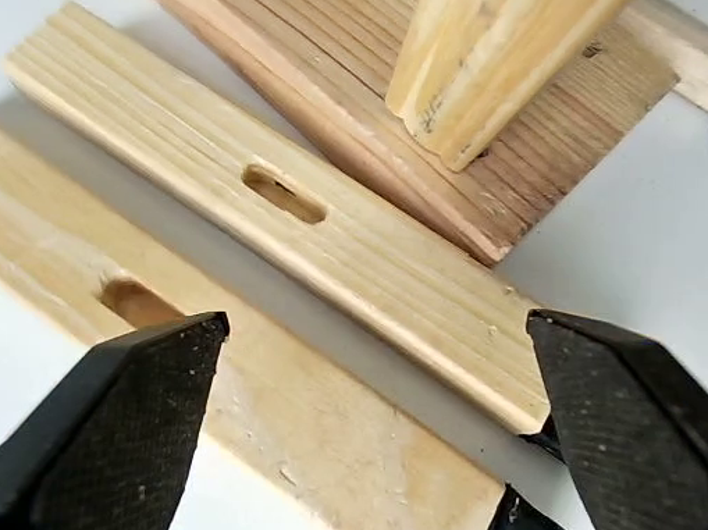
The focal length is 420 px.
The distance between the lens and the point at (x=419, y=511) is 11.5 centimeters.
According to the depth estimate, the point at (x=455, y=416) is 14.2 centimeters from the camera.
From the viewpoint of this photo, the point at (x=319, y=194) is 15.7 centimeters away.
